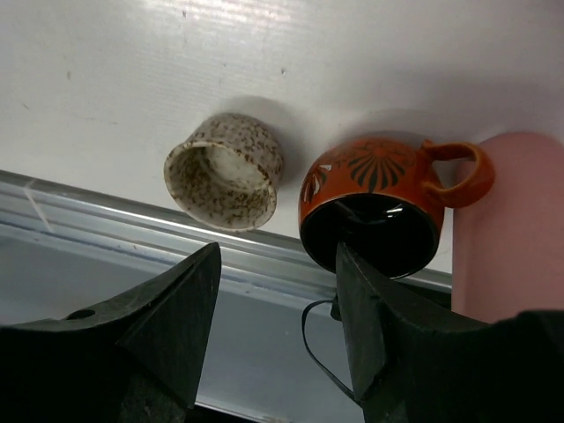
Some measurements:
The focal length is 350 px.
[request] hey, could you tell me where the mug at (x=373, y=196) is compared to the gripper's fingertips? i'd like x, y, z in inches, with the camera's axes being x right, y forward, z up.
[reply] (1.8, 0.6, 1.0)
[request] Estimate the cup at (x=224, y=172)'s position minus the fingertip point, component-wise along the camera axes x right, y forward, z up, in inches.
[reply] (-1.6, 3.8, 1.8)
